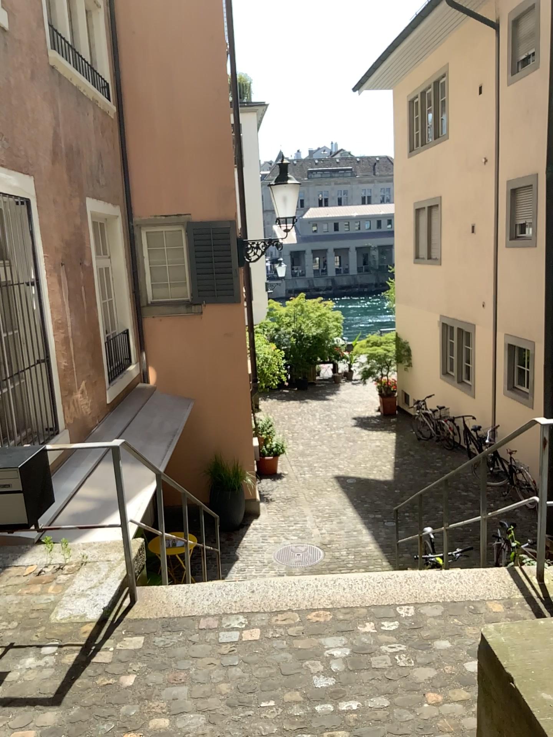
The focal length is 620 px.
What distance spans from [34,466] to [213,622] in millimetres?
1160

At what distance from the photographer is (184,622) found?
121 inches

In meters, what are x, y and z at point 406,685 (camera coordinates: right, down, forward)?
(0.53, 1.32, 2.54)

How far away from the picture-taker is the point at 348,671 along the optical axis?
2.66 m

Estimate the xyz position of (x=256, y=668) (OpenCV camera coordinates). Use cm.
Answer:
(-9, 133, 271)

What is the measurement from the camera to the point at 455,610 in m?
3.06

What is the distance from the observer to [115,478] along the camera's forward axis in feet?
10.5

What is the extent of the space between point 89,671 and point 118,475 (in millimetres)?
916

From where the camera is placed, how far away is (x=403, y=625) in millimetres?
2961

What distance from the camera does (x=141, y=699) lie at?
257 cm

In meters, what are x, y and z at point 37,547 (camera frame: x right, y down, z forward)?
(-1.55, 1.17, 3.98)

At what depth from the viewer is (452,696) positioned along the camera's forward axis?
2457 mm

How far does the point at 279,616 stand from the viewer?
308cm

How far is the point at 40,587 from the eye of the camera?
137 inches
